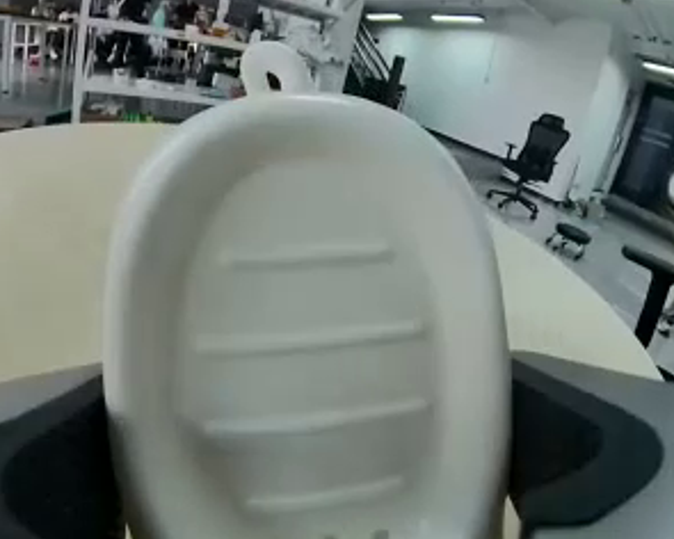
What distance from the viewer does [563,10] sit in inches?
138.48

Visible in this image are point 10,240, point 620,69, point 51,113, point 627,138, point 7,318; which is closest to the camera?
point 7,318

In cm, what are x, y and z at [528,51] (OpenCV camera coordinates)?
(301.7, -314.6, 420.0)

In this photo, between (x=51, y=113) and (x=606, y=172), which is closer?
(x=51, y=113)

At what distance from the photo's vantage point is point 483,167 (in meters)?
4.89

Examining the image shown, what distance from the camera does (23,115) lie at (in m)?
1.77

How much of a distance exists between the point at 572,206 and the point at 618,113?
189.7cm

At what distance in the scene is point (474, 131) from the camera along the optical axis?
17.467 feet

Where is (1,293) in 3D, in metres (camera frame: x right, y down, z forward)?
(-0.264, 0.034, 0.207)

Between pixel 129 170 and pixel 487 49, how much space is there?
20.067 ft

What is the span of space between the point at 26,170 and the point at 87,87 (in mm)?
1955

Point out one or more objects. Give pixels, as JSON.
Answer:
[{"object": "soap dish", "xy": [309, 368]}]

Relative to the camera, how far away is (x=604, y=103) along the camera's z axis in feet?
13.13

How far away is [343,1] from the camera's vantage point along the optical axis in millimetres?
2273

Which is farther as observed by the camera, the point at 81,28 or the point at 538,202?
the point at 538,202

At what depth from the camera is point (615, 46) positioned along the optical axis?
343.7cm

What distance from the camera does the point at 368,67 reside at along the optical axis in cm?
572.9

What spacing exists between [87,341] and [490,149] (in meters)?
6.00
